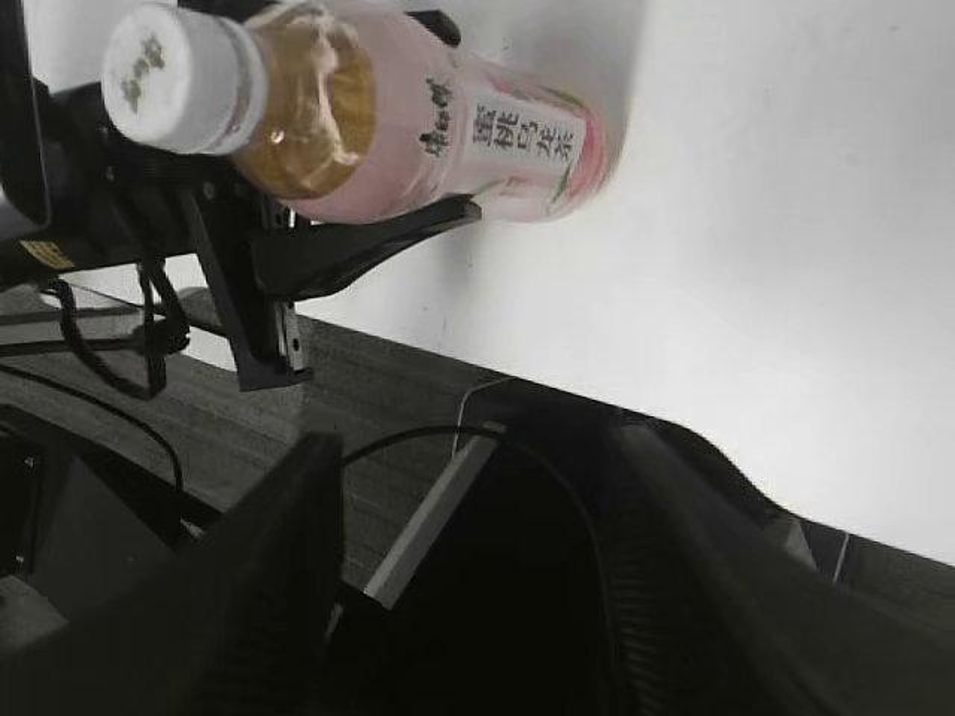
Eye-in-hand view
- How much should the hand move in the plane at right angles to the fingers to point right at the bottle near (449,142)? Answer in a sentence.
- I'd say 0.2 inches to the left and 1.5 inches up.
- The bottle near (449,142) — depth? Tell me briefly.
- Maybe 7.8 inches.
